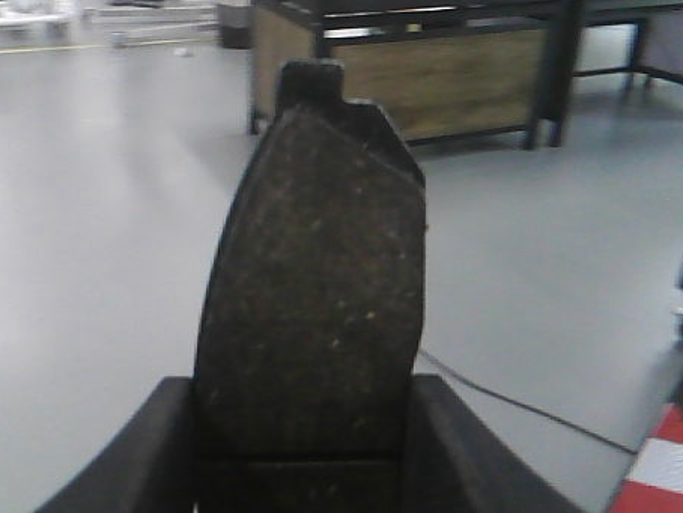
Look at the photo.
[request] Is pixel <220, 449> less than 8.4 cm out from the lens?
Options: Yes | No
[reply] No
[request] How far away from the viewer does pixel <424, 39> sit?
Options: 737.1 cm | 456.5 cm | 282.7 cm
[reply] 282.7 cm
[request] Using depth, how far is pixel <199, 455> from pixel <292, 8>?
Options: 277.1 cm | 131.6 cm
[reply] 277.1 cm
